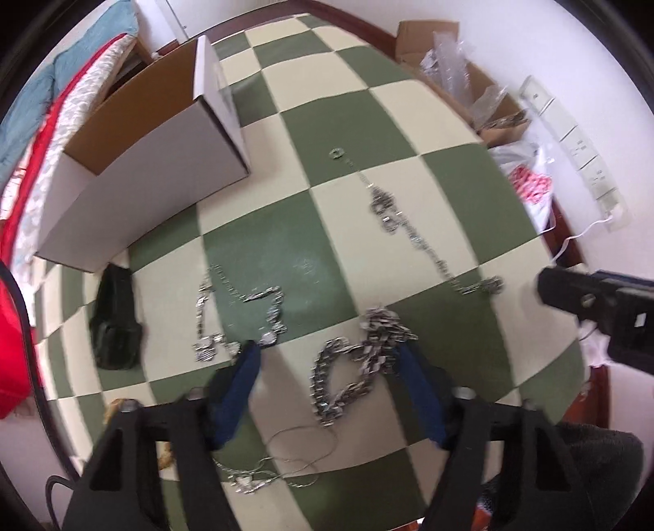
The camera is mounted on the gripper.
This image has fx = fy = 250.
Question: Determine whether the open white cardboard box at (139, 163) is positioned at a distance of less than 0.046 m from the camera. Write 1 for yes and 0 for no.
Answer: 0

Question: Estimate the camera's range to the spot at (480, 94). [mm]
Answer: 477 mm

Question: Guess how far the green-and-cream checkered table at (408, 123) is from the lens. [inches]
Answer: 5.6 in

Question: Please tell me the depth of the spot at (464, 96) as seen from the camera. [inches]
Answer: 19.9 in

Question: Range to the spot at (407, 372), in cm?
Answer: 9.6 cm

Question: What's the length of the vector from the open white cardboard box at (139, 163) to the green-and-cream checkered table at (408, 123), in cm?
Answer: 16.8 cm

